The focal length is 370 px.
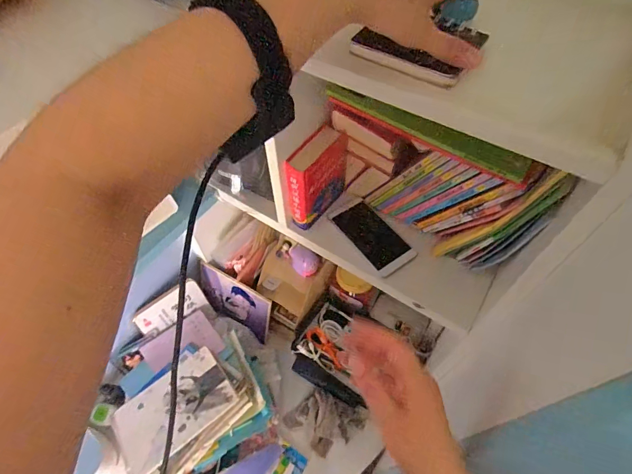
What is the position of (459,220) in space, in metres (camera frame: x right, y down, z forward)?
(0.207, -0.023, 0.538)

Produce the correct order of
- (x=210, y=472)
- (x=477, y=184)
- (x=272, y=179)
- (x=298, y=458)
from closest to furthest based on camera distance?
(x=477, y=184)
(x=272, y=179)
(x=210, y=472)
(x=298, y=458)

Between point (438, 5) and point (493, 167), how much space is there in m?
0.19

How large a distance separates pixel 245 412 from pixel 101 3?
0.83 metres

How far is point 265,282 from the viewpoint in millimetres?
1064

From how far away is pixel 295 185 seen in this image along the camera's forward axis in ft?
1.78

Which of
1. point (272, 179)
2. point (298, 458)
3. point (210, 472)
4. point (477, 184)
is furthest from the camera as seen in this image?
point (298, 458)

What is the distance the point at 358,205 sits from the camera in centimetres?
64.8

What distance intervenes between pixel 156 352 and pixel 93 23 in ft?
2.75

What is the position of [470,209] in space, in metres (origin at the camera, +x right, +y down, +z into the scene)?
(0.212, -0.037, 0.511)

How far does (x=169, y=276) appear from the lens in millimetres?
1015

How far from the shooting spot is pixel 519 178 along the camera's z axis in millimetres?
425

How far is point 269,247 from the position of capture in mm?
1066

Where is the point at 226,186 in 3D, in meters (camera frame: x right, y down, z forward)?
(-0.156, -0.088, 0.646)

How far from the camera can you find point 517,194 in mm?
439

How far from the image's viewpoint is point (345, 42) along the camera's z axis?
34.5 centimetres

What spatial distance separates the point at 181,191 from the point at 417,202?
399 mm

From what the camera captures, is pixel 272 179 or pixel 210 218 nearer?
pixel 272 179

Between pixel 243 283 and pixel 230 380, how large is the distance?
0.27 meters

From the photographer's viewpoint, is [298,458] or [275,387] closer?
[298,458]

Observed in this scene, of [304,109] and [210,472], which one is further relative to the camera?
[210,472]

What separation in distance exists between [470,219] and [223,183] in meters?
0.40

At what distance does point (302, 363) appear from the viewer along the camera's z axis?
105.2cm
